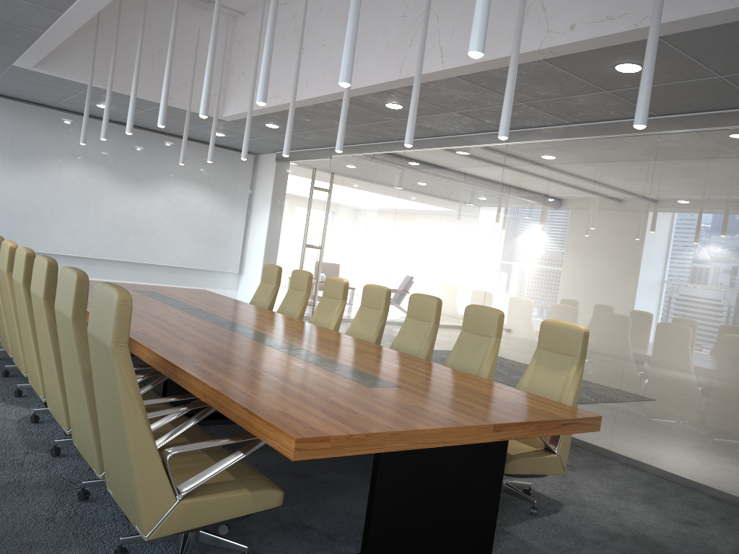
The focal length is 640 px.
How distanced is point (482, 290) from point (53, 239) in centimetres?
769

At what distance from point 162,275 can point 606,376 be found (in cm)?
898

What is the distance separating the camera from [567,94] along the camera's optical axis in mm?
6113

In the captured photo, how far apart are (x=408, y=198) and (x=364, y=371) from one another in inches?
208

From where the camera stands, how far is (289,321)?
6.86 metres

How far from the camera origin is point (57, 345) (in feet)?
13.6

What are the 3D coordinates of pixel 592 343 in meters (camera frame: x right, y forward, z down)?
(2.38, 6.82, 0.71)

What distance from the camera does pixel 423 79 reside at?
6258mm

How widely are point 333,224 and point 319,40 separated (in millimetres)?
3820

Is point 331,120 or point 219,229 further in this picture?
point 219,229

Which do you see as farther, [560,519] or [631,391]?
[631,391]

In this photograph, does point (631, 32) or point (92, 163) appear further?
point (92, 163)

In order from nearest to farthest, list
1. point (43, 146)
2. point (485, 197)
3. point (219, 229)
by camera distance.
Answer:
point (485, 197), point (43, 146), point (219, 229)

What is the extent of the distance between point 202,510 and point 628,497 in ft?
12.6

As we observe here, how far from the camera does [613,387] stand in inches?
259

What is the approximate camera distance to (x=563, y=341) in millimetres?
5113

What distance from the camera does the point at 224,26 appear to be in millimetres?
9585

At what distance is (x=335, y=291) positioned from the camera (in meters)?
7.60

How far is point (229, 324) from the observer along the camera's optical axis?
5.98 m

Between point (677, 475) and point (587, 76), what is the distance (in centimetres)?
375

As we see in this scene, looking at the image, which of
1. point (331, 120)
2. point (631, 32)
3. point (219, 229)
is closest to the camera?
point (631, 32)

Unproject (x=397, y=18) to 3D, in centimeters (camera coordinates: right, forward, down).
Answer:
(28, 648, -262)

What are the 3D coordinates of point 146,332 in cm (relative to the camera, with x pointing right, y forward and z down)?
(-169, 486, 42)
